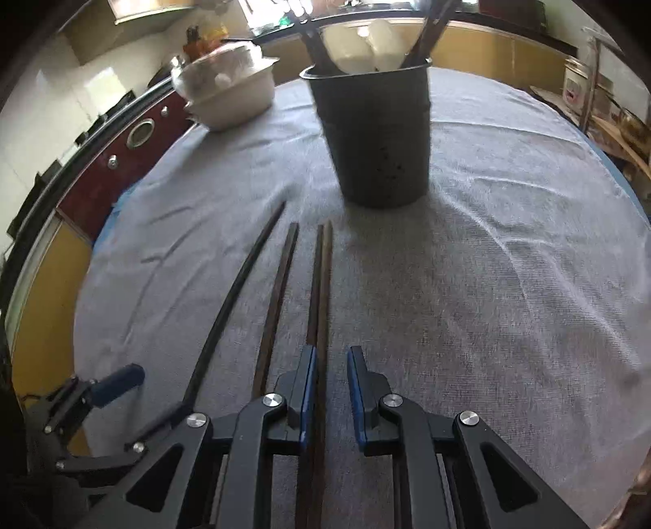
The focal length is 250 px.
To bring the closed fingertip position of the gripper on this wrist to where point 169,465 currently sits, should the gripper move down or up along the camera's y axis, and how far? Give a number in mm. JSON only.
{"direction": "down", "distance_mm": 17}

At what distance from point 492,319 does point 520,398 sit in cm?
4.9

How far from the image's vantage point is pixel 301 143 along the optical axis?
0.838 ft

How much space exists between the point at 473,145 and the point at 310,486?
1.017 ft

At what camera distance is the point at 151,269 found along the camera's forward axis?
0.218 meters

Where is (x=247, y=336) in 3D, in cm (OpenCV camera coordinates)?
(-5.3, 3.2, 15.3)

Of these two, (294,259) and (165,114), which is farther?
(165,114)

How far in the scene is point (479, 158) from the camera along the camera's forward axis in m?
0.183

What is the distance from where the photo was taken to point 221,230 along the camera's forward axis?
21.1 centimetres

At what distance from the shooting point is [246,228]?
0.203m

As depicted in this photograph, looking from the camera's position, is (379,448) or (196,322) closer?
(379,448)

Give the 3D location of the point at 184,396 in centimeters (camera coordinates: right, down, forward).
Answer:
(-10.1, 7.6, 14.1)

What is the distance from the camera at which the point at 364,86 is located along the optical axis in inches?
3.76

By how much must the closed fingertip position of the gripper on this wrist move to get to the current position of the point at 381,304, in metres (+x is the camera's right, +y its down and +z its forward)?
(0.029, -0.026, 0.012)

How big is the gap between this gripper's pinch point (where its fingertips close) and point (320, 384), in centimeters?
1.7

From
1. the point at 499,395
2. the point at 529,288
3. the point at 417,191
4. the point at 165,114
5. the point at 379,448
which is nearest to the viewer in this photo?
the point at 379,448

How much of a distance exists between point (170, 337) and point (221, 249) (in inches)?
3.41

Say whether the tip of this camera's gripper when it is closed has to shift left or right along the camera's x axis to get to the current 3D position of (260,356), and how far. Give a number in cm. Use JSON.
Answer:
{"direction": "left", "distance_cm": 4.2}

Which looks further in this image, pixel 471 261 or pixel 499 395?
pixel 471 261

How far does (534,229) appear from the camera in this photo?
0.137 metres

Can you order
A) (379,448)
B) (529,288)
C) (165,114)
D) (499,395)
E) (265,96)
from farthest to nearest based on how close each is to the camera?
(165,114)
(265,96)
(529,288)
(499,395)
(379,448)

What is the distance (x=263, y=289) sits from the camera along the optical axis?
167 mm

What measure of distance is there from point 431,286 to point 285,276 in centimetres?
9.4

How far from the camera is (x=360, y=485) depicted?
0.096 meters

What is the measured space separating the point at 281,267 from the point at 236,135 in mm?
306

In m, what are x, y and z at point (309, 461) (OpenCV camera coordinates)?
(-0.010, 0.091, 0.107)

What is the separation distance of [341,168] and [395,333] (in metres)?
0.118
